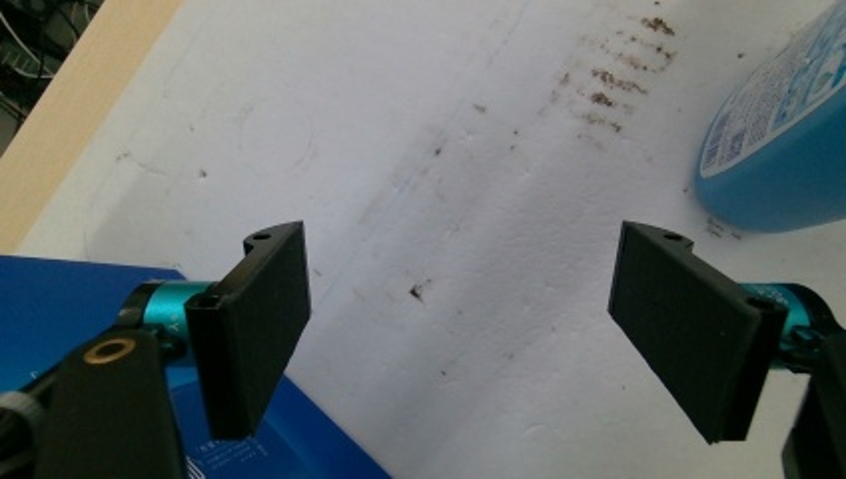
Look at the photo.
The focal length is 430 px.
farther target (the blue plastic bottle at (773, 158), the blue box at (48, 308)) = the blue box
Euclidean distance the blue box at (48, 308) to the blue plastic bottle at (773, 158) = 26.9cm
